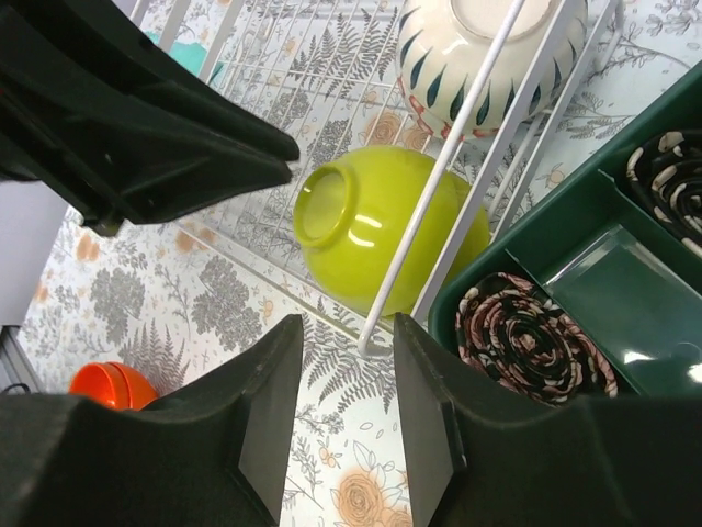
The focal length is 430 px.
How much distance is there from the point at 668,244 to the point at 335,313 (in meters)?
0.249

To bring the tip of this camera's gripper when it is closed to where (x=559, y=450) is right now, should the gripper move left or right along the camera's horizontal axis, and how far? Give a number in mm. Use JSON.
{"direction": "right", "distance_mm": 20}

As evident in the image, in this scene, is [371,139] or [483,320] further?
[371,139]

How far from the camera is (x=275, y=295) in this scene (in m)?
0.431

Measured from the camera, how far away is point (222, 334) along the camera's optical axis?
0.466m

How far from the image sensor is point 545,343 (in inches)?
9.66

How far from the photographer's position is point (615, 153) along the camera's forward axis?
20.9 cm

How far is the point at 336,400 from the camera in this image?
36.7cm

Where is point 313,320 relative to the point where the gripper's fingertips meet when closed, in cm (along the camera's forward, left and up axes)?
(24.9, 3.4, -2.8)

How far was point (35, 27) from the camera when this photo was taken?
172 millimetres

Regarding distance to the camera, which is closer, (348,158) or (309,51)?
(348,158)

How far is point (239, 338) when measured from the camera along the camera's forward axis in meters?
0.449

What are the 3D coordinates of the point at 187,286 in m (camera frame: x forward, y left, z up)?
(0.517, 0.198, -0.021)

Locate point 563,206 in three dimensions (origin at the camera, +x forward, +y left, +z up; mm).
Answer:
(226, -112, 32)

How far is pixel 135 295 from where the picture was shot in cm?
58.0

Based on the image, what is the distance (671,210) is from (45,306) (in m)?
0.871

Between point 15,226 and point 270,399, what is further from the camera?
point 15,226

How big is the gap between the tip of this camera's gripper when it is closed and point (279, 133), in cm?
10.5

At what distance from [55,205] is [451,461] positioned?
0.925 m

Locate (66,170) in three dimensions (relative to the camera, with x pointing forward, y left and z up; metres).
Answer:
(0.196, 0.131, 0.045)

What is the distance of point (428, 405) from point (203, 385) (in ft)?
0.146

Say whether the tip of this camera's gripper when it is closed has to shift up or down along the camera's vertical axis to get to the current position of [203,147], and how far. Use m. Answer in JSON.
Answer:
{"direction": "up", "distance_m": 0.074}

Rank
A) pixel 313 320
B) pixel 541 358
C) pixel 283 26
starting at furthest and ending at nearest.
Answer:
pixel 283 26
pixel 313 320
pixel 541 358

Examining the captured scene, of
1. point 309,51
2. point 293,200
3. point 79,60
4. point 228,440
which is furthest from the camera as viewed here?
point 309,51

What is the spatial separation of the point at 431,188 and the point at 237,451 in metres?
0.151

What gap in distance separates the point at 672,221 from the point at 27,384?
2.919ft

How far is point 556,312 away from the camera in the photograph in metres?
0.217
